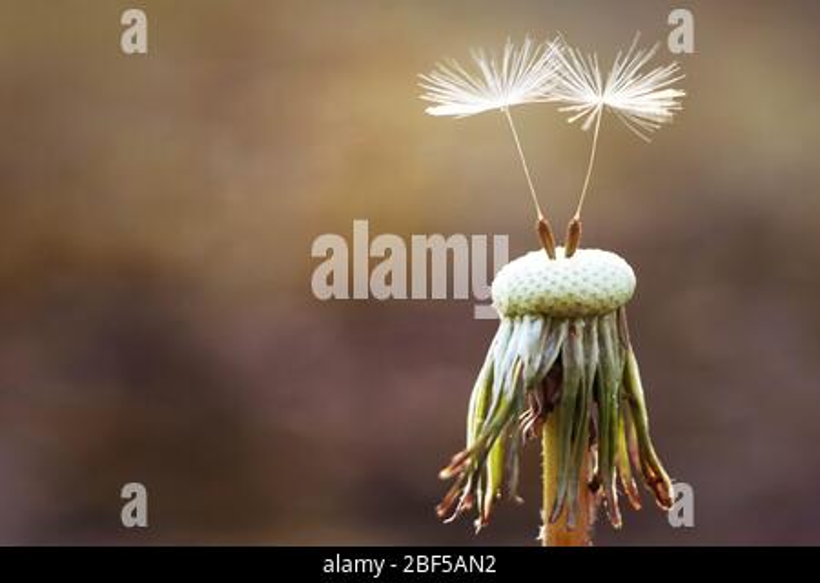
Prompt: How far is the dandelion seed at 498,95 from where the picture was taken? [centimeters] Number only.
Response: 13.6

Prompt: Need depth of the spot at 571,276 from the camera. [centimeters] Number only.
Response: 11.7

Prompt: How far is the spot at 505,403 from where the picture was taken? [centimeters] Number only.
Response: 11.7

